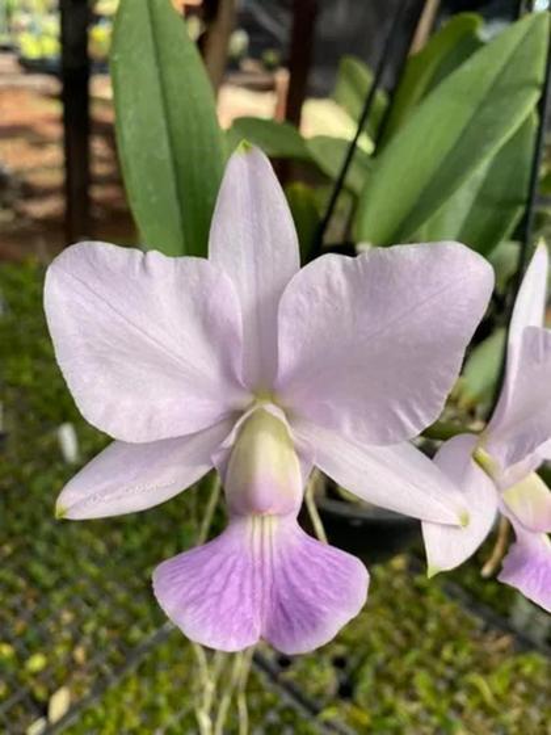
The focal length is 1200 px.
Query: Are the camera and the orchid flower at x=261, y=400 separated by more than 700 mm?
A) No B) Yes
Result: A) No
Query: Range to the green leaf at x=488, y=197?
A) 414 mm B) 217 mm C) 789 mm D) 1506 mm
Result: A) 414 mm
Query: Give me the range from the camera to the black plastic pot at x=367, y=529.
A) 221 mm B) 423 mm C) 810 mm D) 115 mm
Result: B) 423 mm
Query: am i right that pixel x=162, y=205 is further from camera than the orchid petal at x=256, y=255
A) No B) Yes
Result: B) Yes
